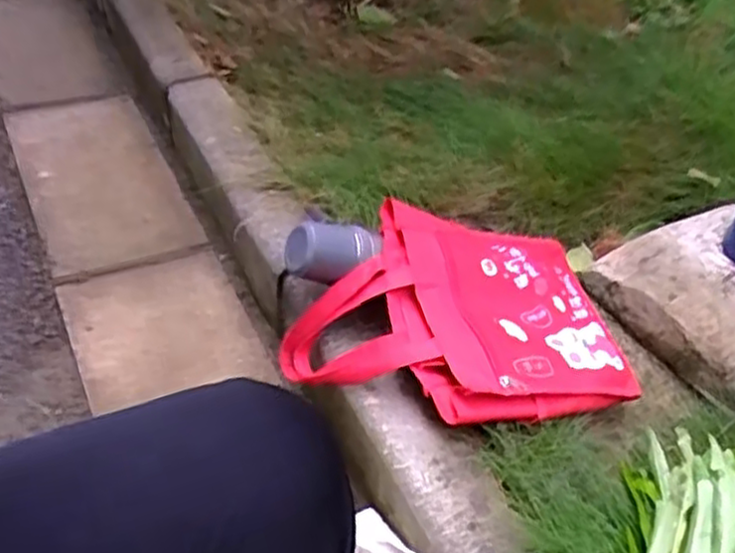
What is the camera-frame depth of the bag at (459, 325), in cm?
85.0
